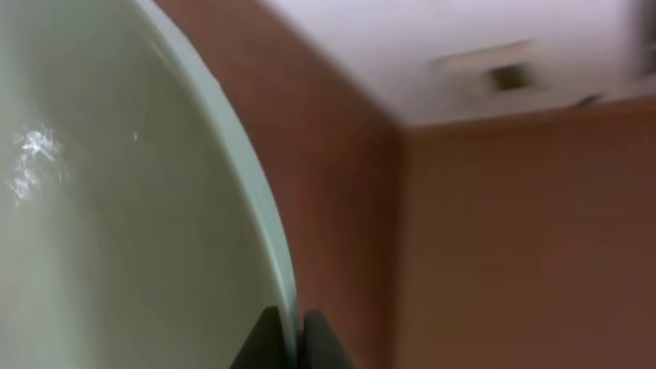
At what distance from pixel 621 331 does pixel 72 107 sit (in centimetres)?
77.7

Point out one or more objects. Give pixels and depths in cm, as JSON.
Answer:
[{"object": "tilted mint plate", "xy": [19, 234], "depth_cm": 13.1}]

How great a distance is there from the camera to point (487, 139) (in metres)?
0.87

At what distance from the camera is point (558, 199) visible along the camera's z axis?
0.78 meters

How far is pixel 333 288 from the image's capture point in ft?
2.24

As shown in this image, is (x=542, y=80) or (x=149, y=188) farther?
(x=542, y=80)

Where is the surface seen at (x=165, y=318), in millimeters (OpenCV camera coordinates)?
(-40, 33, 117)

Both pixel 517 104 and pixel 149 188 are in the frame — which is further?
pixel 517 104

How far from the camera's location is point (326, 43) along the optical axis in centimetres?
65.3

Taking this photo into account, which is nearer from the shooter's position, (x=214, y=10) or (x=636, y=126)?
(x=214, y=10)

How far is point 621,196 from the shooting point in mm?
739

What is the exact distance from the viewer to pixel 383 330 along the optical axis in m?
0.81

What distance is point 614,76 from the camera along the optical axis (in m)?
0.71

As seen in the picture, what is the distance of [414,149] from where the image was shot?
934mm

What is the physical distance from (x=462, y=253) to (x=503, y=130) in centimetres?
22.9

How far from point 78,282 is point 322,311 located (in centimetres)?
54.9

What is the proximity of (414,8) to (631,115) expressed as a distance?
1.395 feet

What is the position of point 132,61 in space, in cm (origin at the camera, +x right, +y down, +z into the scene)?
(-4.7, -3.0, 10.9)
